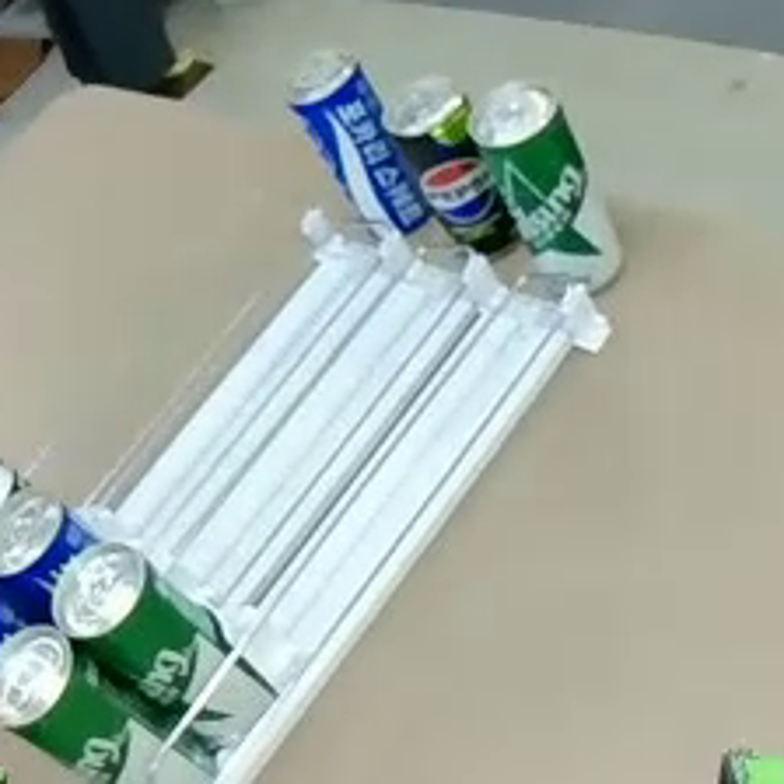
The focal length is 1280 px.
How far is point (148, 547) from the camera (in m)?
0.775
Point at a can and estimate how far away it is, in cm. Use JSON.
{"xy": [337, 103], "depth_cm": 78.3}
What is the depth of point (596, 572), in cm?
64.1
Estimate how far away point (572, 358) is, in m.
0.733
